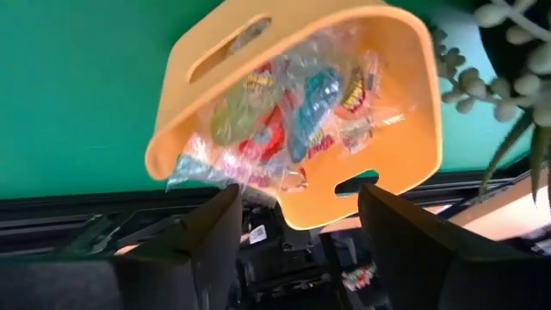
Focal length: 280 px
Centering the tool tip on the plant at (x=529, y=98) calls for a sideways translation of 9.6 centimeters right.
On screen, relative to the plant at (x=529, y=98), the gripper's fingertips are lower.
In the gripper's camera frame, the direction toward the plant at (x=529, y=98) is up.
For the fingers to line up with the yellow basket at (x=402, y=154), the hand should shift 6.9 centimeters right.
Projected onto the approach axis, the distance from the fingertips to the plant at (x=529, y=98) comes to 2.1 centimeters.
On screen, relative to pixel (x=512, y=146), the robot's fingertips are lower.
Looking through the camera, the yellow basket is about 17.3 centimeters away.
